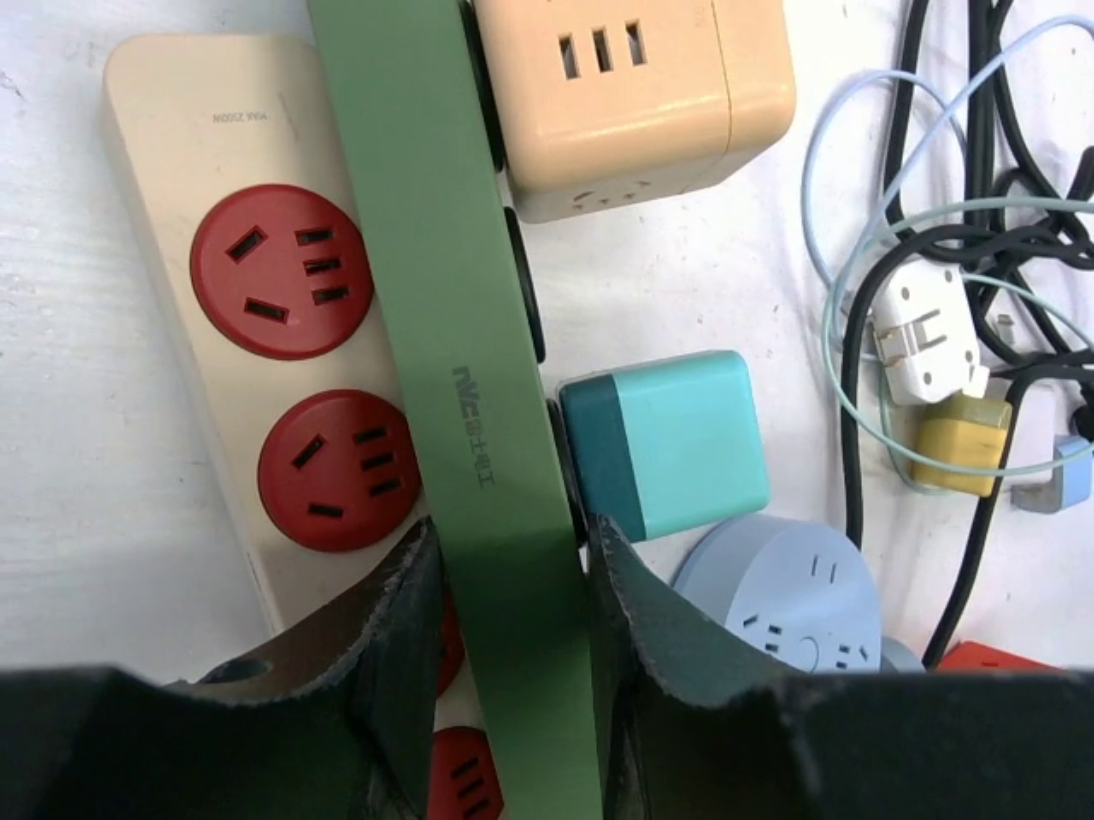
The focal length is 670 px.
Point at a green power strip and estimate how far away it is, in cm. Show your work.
Pixel: (400, 72)
Edge pixels: (409, 420), (540, 389)
Size in the image = √((540 − 409)² + (420 − 389)²) = 135 px
True size ≈ 2.7 cm
Distance from the camera = focal length × true size / size in the image = 670 × 2.7 / 135 = 13.4 cm
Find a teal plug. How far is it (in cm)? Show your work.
Pixel: (667, 448)
Edge pixels: (574, 467), (758, 428)
Size in the image = √((758 − 574)² + (467 − 428)²) = 188 px
True size ≈ 4.5 cm
Distance from the camera = focal length × true size / size in the image = 670 × 4.5 / 188 = 16.0 cm
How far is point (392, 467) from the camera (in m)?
0.154
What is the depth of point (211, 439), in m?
0.146
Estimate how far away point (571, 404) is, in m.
0.153
